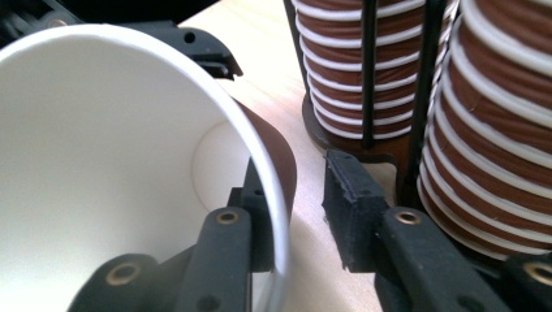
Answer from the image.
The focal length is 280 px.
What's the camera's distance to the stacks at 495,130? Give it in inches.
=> Seen from the camera, the stacks at 495,130 lies at a depth of 3.6 in.
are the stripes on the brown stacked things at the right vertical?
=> No, they run horizontally
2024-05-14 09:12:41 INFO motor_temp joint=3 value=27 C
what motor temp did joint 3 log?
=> 27 C
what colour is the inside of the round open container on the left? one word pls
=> White
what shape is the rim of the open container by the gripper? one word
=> Round
